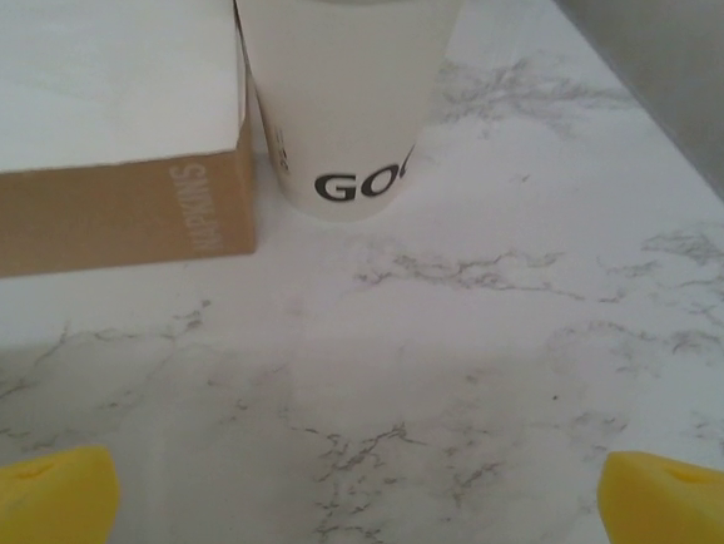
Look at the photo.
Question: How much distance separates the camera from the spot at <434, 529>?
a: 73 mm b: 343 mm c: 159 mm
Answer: c

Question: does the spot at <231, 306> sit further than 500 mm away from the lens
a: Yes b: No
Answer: b

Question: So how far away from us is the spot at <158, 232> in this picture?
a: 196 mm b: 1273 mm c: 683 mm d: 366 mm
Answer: a

